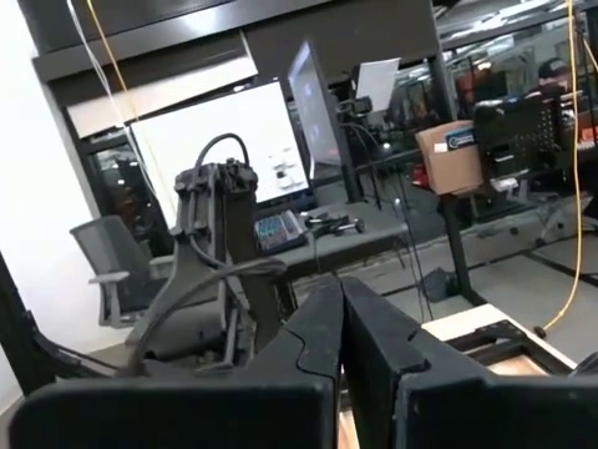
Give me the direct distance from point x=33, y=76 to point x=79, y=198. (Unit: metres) ~1.04 m
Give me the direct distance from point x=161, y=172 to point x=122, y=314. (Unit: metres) ~1.10 m
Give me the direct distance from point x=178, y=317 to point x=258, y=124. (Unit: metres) ~2.92 m
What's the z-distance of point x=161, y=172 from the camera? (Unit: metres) ~3.12 m
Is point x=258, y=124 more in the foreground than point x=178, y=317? no
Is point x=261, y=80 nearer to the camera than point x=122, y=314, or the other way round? point x=122, y=314
